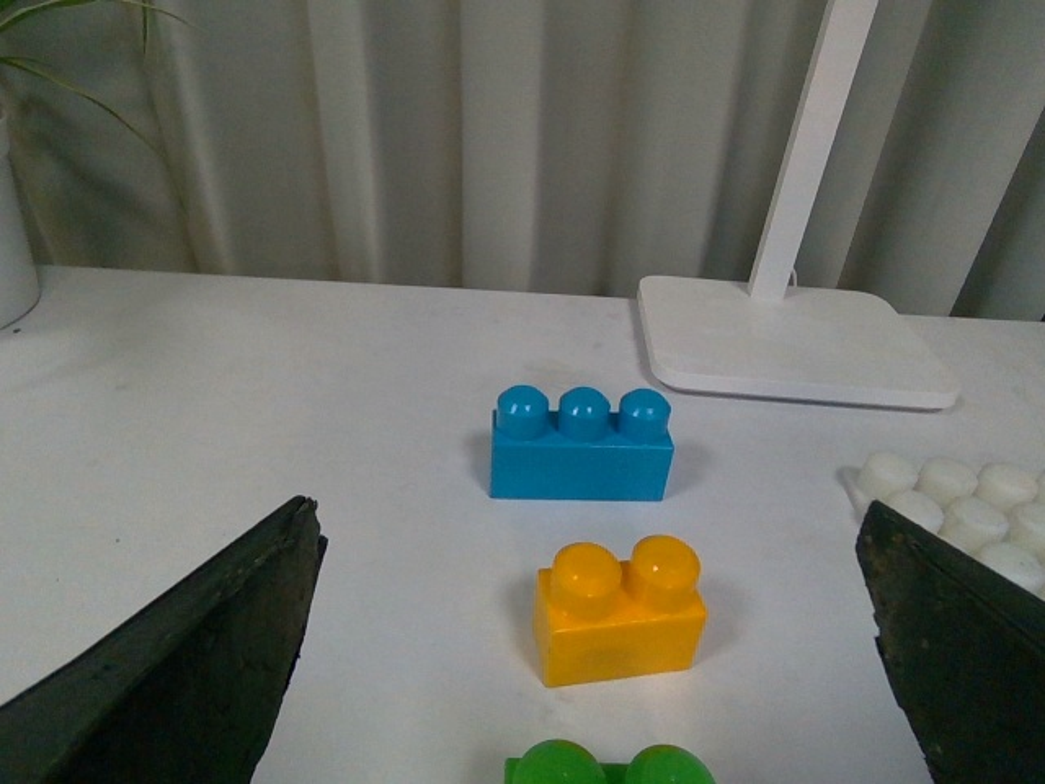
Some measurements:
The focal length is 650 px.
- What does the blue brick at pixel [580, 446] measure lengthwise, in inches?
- 3.7 inches
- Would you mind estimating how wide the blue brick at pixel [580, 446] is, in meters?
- 0.062 meters
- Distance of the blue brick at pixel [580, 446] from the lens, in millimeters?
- 338 millimeters
